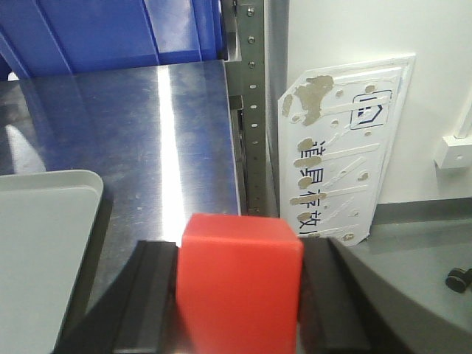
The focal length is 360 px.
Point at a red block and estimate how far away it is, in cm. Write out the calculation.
Position in the image: (240, 265)
Opposite edges: (177, 282), (298, 289)
Span in pixels = sqrt((298 - 177)^2 + (289 - 282)^2) = 121 px
True span: about 3.2 cm
Depth = focal length * true span / span in pixels = 360 * 3.2 / 121 = 9.5 cm
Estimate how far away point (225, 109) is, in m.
0.458
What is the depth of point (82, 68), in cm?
56.1
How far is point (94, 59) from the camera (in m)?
0.553
